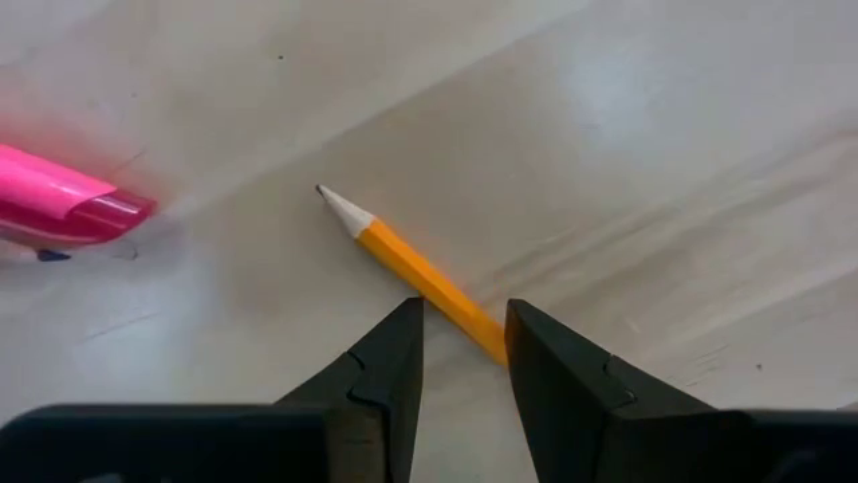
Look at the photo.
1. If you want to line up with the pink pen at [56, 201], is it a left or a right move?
left
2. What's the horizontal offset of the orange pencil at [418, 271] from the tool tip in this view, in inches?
left: 0.5 inches
